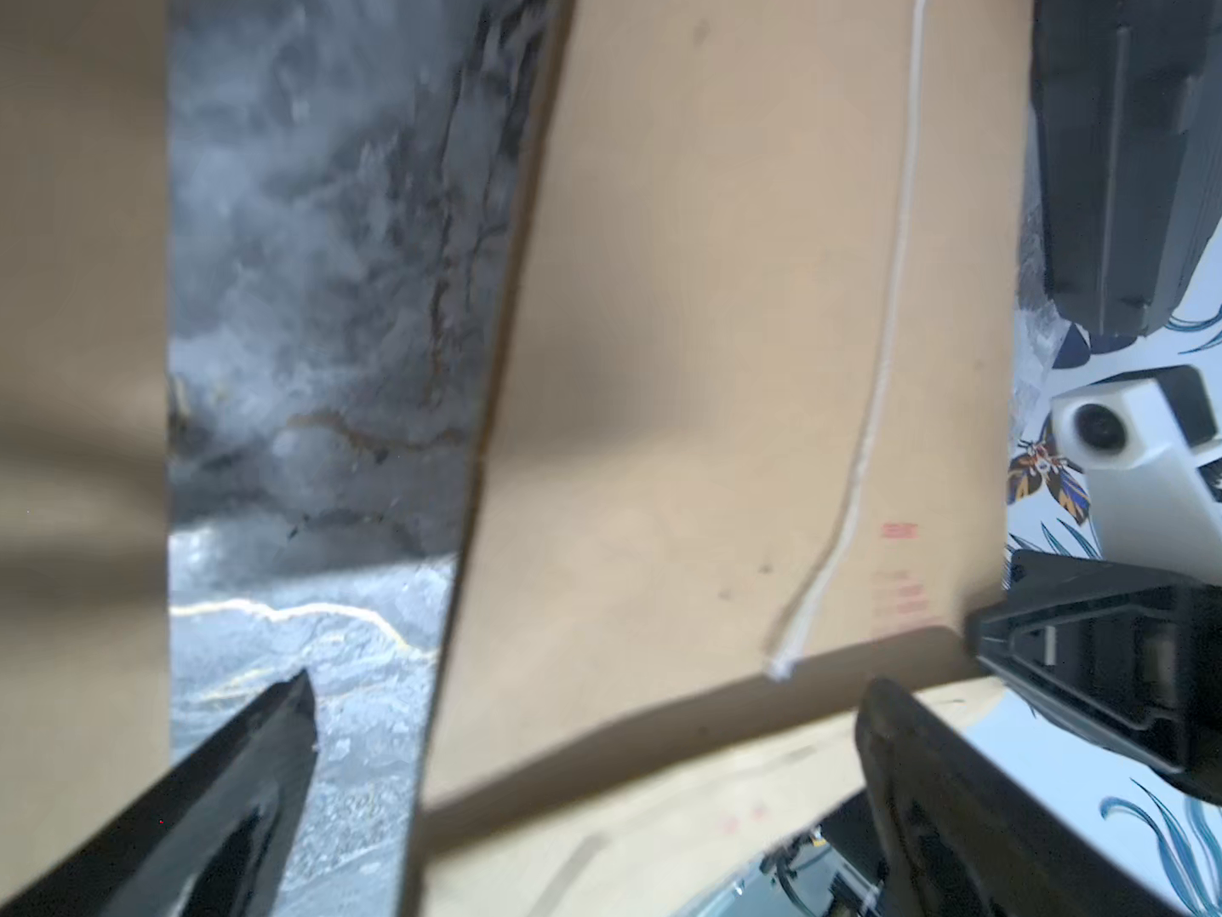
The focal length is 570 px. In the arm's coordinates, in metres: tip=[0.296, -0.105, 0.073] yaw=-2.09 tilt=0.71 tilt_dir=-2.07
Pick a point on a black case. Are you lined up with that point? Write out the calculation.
Black case: at (1169, 34)
Where the gripper would land if lowered straight down: (409, 515)
Offset right in the picture ≈ 0.349 m
Offset up in the picture ≈ 0.109 m
Picture right, in the arm's axes = (cos(yaw), sin(yaw)) = (cos(-2.09), sin(-2.09)) = (-0.496, -0.868)
Picture up, in the arm's axes = (-sin(yaw), cos(yaw)) = (0.868, -0.496)
Move = offset right · picture right + offset up · picture up = 0.349 · (-0.496, -0.868) + 0.109 · (0.868, -0.496) = (-0.078, -0.357) m
Target = tip + move = (0.296, -0.105) + (-0.078, -0.357) = (0.218, -0.462) m
Length of the move = √((-0.078)² + (-0.357)²) = 0.365 m
Lined up (within 0.02 m)? 0.365 ≥ 0.02, so no
